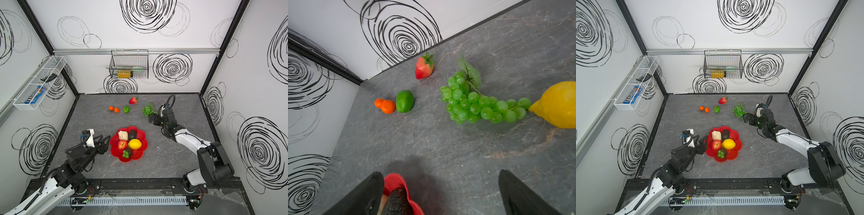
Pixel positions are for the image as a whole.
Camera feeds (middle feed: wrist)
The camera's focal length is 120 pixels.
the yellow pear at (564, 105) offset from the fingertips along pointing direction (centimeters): 7
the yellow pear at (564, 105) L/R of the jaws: right
